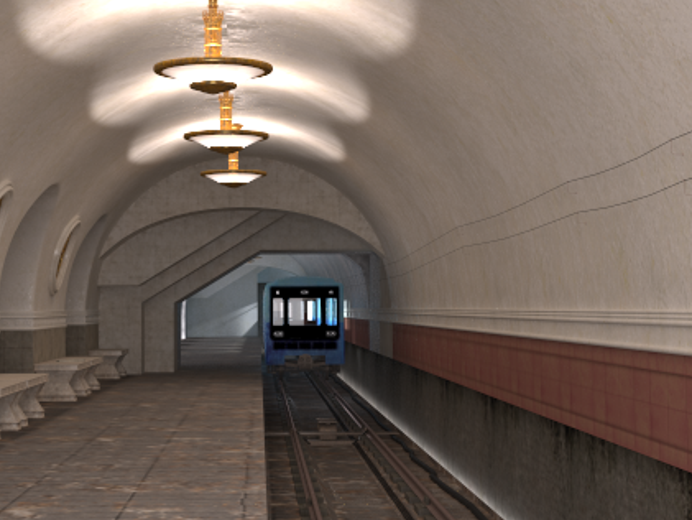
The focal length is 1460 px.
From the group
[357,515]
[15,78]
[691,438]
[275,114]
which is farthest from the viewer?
[275,114]

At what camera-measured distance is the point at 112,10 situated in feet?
41.1

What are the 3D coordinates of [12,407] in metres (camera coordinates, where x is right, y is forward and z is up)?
(-3.60, 15.62, -1.59)

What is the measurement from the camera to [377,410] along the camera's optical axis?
31.6 meters

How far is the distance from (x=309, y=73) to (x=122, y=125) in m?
3.47

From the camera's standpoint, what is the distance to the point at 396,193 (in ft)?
67.6

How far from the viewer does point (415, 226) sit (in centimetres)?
2078

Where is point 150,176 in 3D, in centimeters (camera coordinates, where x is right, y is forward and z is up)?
(-339, 2504, 144)

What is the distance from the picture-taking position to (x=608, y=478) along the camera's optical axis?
1103 cm

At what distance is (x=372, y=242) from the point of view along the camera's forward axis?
87.4 feet

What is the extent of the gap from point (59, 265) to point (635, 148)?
14.3m

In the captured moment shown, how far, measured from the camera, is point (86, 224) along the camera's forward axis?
22.9 meters

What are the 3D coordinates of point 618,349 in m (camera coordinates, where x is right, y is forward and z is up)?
(1.88, 10.26, -0.62)

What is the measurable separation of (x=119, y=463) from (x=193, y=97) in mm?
7710

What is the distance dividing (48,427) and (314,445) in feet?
34.2

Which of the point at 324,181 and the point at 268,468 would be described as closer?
the point at 268,468

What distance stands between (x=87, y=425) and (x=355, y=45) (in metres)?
5.19

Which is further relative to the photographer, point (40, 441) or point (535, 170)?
point (40, 441)

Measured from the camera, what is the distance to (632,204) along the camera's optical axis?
31.0 ft

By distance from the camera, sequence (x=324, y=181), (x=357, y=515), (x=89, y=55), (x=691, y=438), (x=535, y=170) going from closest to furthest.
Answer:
1. (x=691, y=438)
2. (x=535, y=170)
3. (x=89, y=55)
4. (x=357, y=515)
5. (x=324, y=181)

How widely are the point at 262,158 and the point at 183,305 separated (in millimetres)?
35022

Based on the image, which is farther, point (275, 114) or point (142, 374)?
point (142, 374)

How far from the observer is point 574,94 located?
9667 millimetres
